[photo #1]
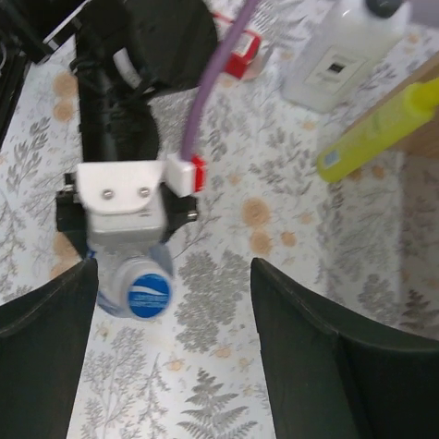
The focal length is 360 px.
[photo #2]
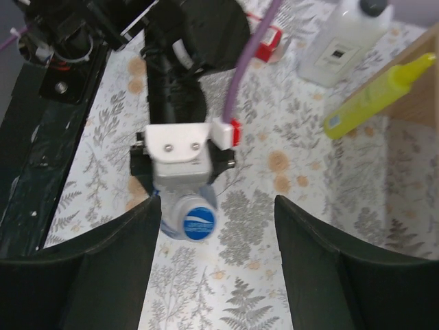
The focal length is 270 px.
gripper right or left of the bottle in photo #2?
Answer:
Left
